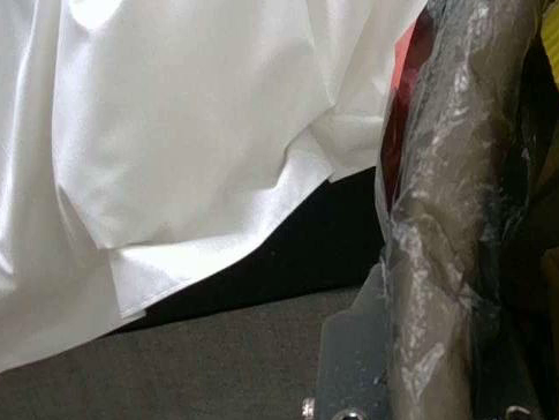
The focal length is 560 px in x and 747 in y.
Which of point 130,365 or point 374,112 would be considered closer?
point 374,112

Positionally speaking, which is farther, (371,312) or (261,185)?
(261,185)

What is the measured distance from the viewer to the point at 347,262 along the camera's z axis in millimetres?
455

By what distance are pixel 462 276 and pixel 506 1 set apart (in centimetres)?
4.3

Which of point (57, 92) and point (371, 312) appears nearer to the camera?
point (371, 312)

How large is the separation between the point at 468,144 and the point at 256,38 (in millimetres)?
188

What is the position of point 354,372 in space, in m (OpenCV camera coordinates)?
(0.016, 0.025, 0.114)

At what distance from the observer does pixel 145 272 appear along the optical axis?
11.27 inches

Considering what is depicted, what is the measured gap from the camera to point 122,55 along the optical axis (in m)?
0.27

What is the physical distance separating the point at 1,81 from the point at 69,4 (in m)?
0.07

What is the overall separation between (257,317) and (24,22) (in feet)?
0.80

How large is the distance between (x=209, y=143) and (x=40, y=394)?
1.248ft

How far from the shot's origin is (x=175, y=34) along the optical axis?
272mm

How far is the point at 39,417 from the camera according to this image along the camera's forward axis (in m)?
0.58

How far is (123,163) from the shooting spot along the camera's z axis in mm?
281

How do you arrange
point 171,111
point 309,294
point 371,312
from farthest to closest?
1. point 309,294
2. point 171,111
3. point 371,312

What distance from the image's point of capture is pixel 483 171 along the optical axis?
0.339ft

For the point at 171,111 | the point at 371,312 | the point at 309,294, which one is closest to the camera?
the point at 371,312

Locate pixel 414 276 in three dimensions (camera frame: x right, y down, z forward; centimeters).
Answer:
(2.5, 0.9, 9.9)

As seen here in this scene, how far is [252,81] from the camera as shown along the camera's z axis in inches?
11.14

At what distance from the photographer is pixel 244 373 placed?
19.87 inches

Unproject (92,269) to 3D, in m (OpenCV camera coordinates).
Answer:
(-0.108, 0.027, 0.351)

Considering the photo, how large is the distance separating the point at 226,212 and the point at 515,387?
0.681ft
